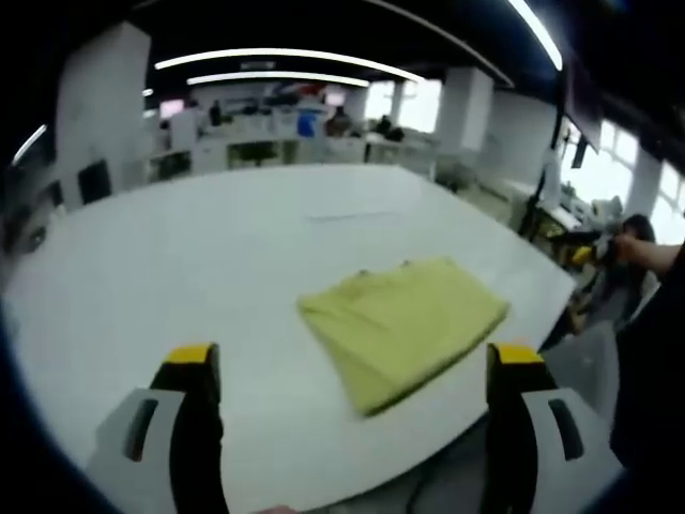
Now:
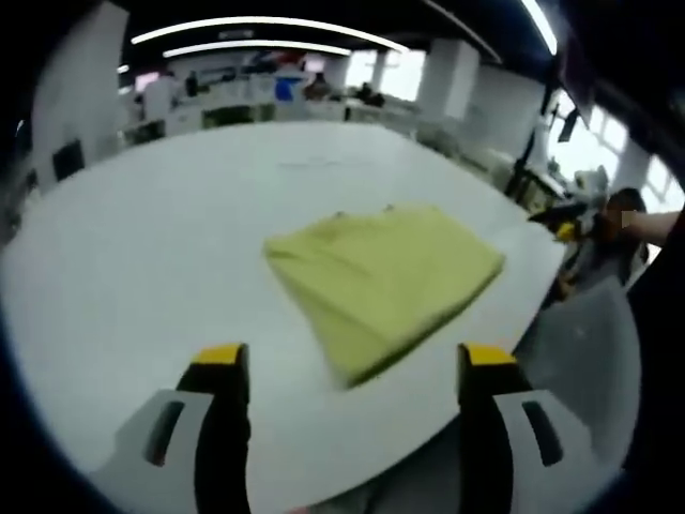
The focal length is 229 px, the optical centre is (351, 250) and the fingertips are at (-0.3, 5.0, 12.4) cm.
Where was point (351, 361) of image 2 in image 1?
[368, 398]
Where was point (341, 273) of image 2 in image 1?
[363, 328]
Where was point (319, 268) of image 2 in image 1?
[344, 324]
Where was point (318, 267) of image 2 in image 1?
[344, 323]
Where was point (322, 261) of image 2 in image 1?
[347, 319]
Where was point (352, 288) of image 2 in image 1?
[371, 341]
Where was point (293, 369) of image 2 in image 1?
[320, 404]
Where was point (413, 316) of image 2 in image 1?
[422, 361]
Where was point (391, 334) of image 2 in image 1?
[401, 378]
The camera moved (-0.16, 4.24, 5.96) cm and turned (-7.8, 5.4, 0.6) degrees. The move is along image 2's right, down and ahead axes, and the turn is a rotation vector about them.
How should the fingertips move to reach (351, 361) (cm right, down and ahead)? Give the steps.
In image 1: (368, 398)
Lens distortion: too large to triangulate
Depth by eye ≈ 19.8 cm
Right of the camera ≈ 0.1 cm
Down from the camera ≈ 10.5 cm
From the fingertips = (right, down, depth) - fingertips = (0.1, 10.5, 19.8) - (-0.3, 5.0, 12.4) = (0.4, 5.5, 7.4) cm
Between the fingers? no
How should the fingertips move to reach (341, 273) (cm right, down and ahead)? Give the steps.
In image 1: (363, 328)
Lens distortion: too large to triangulate
Depth by eye ≈ 27.8 cm
Right of the camera = (x - centre x) * depth / focal length = (341 - 351) * 27.8 / 229 = -1.2 cm
Down from the camera = (y - centre y) * depth / focal length = (273 - 250) * 27.8 / 229 = 2.8 cm
From the fingertips = (right, down, depth) - fingertips = (-1.2, 2.8, 27.8) - (-0.3, 5.0, 12.4) = (-0.9, -2.2, 15.4) cm
Between the fingers? no
